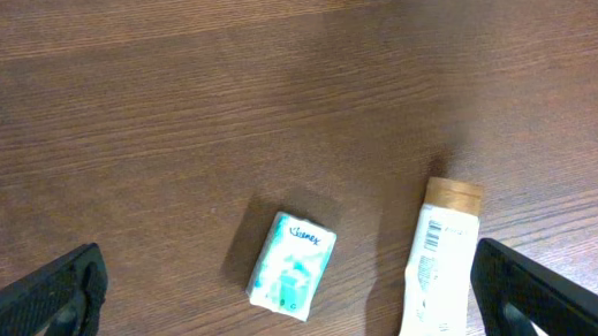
Please tell me the depth of the white cylindrical bottle as seen from the camera. Answer in centimeters.
Answer: Roughly 32.9 cm
The white cylindrical bottle sits on which side of the fingers, left or right?
Answer: Right
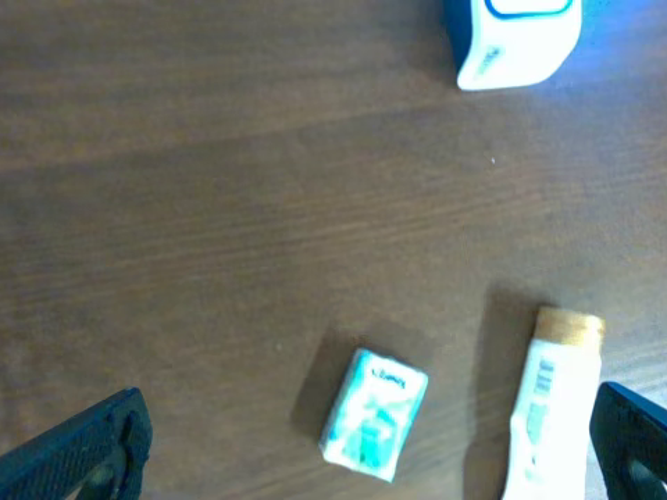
Please tell me the depth of the white cylindrical bottle as seen from the camera. Answer in centimeters.
Answer: Roughly 33.0 cm
The white cylindrical bottle sits on which side of the fingers, left or right?
Answer: Right
